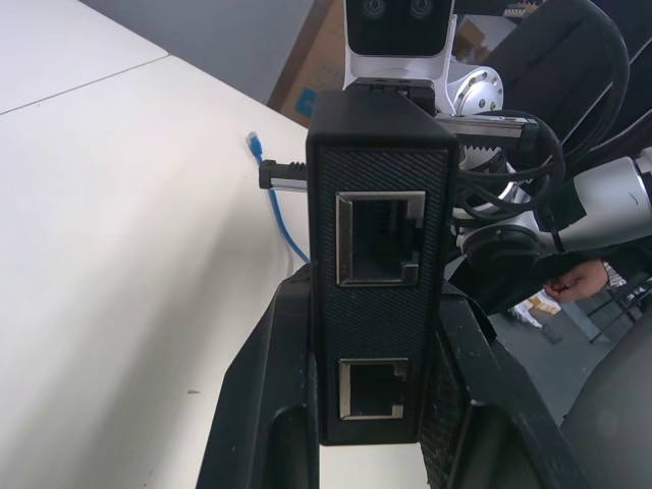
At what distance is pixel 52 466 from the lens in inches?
6.66

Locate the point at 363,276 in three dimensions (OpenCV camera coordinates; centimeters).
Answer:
(0.6, 0.5, 6.5)

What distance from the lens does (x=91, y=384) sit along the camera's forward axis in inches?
7.87

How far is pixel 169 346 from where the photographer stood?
0.778 feet

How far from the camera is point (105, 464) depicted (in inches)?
7.07

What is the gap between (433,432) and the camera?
6.8 centimetres

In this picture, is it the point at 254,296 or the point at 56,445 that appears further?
the point at 254,296

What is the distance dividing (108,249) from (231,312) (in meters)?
0.092

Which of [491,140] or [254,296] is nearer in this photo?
[491,140]

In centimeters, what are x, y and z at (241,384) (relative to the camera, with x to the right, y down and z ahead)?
(-1.3, 2.1, 6.1)

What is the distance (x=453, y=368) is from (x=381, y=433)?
0.021 meters

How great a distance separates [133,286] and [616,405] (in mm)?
362

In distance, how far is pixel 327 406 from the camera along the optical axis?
0.236ft

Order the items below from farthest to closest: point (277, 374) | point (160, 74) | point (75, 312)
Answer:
point (160, 74) → point (75, 312) → point (277, 374)

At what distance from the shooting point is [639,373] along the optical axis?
0.303m

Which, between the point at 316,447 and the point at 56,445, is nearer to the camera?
the point at 316,447

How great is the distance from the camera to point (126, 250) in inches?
10.71

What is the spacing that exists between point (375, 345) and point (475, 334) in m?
0.017

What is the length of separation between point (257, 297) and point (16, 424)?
15.9 cm

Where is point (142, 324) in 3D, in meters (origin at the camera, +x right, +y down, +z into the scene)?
(-0.110, 0.047, 0.238)

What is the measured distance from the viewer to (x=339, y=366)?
0.070 m

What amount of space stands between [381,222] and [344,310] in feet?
0.052

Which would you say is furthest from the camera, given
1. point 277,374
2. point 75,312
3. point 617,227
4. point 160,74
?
point 160,74
